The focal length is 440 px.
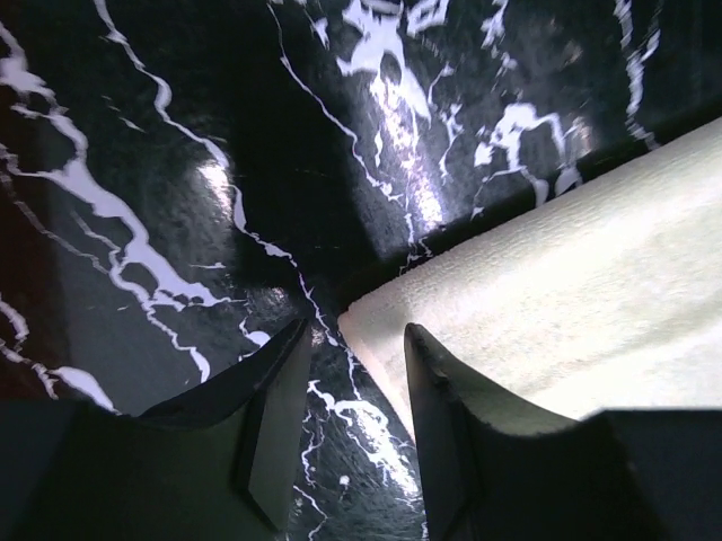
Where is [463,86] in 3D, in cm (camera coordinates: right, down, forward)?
(3.1, -5.8, 13.5)

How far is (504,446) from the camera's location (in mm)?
46

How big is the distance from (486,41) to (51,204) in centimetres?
14.2

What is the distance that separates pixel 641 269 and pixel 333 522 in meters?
0.190

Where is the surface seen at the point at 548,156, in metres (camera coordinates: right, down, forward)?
(0.064, -0.041, 0.150)

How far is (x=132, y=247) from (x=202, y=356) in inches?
1.94

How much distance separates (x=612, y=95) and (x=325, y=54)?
94mm

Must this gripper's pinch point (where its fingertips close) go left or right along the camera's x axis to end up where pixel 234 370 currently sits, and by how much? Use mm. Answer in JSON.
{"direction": "left", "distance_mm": 26}

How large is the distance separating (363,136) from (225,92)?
0.141 feet

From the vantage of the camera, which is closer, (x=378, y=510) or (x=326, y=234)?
(x=326, y=234)

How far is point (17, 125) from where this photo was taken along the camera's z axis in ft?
0.404

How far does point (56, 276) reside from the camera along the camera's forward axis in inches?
5.72

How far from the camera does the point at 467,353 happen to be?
0.587 ft

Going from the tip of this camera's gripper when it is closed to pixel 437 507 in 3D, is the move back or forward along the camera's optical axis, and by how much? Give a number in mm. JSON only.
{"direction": "back", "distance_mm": 66}

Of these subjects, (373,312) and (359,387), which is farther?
(359,387)

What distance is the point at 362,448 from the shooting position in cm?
20.5

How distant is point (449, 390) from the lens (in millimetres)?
86

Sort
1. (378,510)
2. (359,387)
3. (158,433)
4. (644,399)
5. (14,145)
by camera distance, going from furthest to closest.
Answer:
(378,510) → (644,399) → (359,387) → (14,145) → (158,433)

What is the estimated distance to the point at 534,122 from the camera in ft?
0.471

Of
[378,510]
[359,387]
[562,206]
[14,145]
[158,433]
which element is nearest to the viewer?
[158,433]

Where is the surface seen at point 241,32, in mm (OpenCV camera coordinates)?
(-33, -67, 120)

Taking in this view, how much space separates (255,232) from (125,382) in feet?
0.268

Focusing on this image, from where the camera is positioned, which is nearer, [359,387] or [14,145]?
[14,145]

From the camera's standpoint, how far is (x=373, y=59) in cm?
12.8

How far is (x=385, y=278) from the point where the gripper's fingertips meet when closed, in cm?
2.5

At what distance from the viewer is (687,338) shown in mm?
189

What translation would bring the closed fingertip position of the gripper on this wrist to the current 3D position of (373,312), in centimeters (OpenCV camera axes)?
(0.6, -0.5, 1.4)
